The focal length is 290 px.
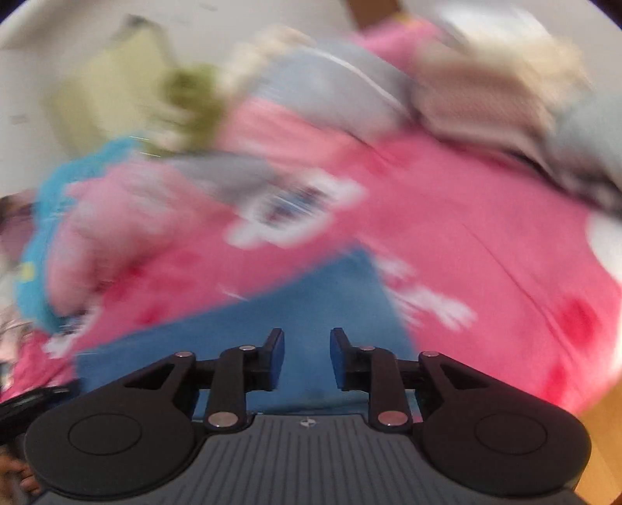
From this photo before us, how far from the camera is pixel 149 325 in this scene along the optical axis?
40.9 cm

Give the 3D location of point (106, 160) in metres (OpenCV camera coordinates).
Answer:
(-0.744, -0.391, 0.832)

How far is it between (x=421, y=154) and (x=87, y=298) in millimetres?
817

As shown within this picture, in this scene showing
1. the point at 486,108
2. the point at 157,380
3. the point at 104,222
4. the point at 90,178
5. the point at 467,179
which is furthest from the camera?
the point at 90,178

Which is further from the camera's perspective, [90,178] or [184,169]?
[90,178]

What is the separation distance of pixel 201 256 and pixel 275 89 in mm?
355

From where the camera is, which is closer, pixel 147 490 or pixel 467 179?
pixel 147 490

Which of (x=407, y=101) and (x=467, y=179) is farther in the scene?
(x=407, y=101)

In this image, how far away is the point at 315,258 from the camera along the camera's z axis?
366mm

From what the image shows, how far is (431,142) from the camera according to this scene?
52.3cm

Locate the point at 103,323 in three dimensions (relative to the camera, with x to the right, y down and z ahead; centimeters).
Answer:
(-42.5, 12.0, 48.6)

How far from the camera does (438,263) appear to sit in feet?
0.905

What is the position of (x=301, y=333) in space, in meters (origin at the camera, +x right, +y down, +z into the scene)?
(-0.006, 0.061, 0.258)

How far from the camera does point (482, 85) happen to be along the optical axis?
0.979 feet

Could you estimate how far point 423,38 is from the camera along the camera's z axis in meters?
0.488

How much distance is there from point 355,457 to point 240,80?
0.614 metres

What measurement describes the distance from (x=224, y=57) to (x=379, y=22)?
1.319m

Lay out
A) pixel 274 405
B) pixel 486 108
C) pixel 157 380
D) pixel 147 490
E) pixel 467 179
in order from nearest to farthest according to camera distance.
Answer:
pixel 147 490
pixel 157 380
pixel 274 405
pixel 486 108
pixel 467 179

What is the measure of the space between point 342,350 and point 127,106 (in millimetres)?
2389

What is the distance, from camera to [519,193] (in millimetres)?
306

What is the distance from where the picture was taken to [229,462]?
4.5cm

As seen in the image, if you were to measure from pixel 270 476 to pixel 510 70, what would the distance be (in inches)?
16.82

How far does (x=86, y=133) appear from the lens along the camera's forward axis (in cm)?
158.1
